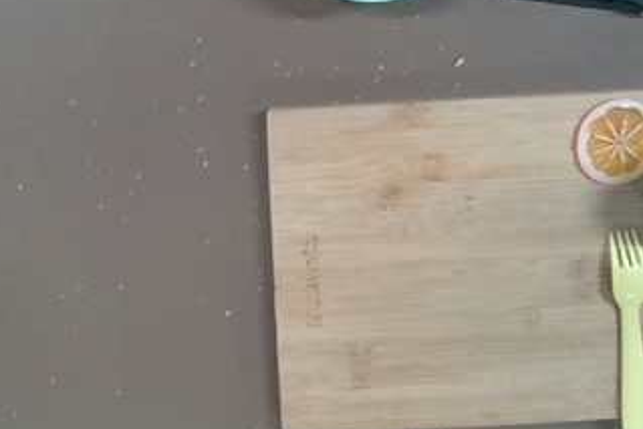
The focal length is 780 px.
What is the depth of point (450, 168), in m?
0.52
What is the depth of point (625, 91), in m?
0.52
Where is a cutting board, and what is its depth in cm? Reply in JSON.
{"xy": [438, 228], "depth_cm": 53.2}
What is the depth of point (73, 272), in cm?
56.0
